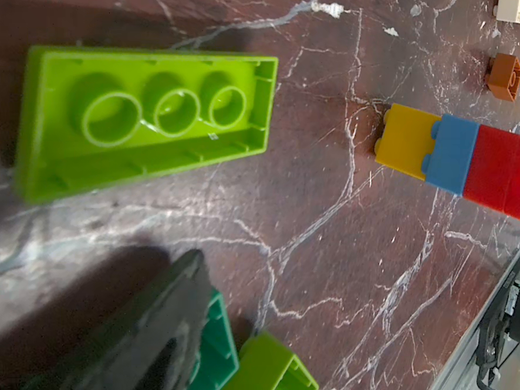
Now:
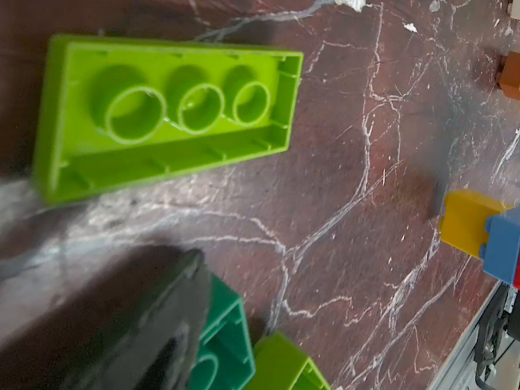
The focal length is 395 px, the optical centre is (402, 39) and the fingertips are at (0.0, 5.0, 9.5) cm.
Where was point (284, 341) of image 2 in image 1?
[272, 341]
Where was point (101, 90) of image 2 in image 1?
[78, 96]
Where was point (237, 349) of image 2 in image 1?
[220, 345]
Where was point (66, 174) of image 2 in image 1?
[45, 175]
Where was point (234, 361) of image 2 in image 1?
[217, 357]
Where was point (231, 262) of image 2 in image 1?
[215, 262]
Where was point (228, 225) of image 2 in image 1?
[210, 227]
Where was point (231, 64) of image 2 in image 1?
[206, 70]
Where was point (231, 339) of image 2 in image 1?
[214, 335]
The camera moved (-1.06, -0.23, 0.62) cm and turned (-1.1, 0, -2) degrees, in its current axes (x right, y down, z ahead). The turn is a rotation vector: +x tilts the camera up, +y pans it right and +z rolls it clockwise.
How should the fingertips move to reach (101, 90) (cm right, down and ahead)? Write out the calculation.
In image 1: (78, 96)
Lens distortion: small
Without the rotation = (78, 96) rotated by (1.1, 0, 2) degrees = (77, 77)
Shift in x = 77 - 101 = -24 px
Pixels from centre = 77 - 402 = -325 px
Depth = (focal length × move right - pixels from centre × move ahead) / shift = (395 × (-1.06) - (-325) × 0.62) / (-24) = (-418.7 - (-201.5)) / (-24) = -217.2 / (-24) = 9.0 cm
Right of the camera = (x - centre x) × depth / focal length = (101 - 402) × 9.0 / 395 = -6.9 cm
Down from the camera = (y - centre y) × depth / focal length = (90 - 39) × 9.0 / 395 = 1.2 cm
From the fingertips = (right, down, depth) - fingertips = (-6.9, 1.2, 9.0) - (0.0, 5.0, 9.5) = (-6.9, -3.8, -0.5) cm
Would closing now pinch that exact spot? no
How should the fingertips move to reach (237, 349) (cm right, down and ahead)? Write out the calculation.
In image 1: (220, 345)
Lens distortion: small
Without the rotation = (220, 345) rotated by (1.1, 0, 2) degrees = (212, 327)
Shift in x = 212 - 237 = -25 px
Pixels from centre = 212 - 402 = -190 px
Depth = (focal length × move right - pixels from centre × move ahead) / shift = (395 × (-1.06) - (-190) × 0.62) / (-25) = (-418.7 - (-117.8)) / (-25) = -300.9 / (-25) = 12.0 cm
Right of the camera ≈ -5.0 cm
Down from the camera ≈ 8.8 cm
From the fingertips = (right, down, depth) - fingertips = (-5.0, 8.8, 12.0) - (0.0, 5.0, 9.5) = (-5.0, 3.8, 2.5) cm
Would closing now pinch that exact spot? no
